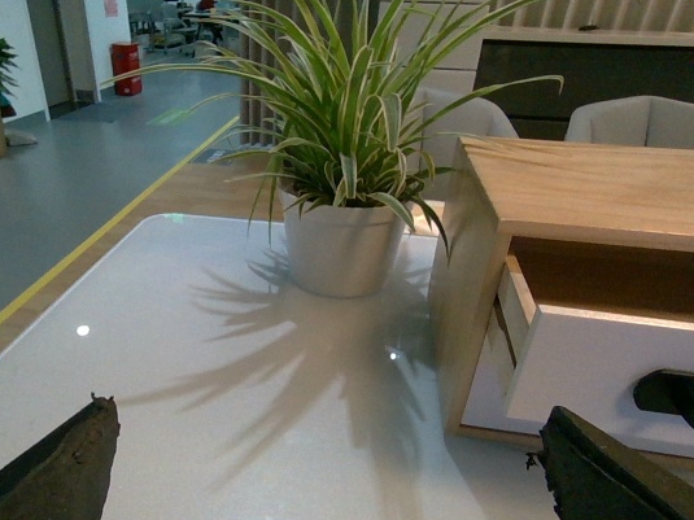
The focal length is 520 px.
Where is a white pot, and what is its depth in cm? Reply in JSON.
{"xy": [343, 245], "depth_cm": 62.8}
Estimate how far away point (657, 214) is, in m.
0.381
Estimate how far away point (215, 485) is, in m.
0.419
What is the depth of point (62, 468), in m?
0.078
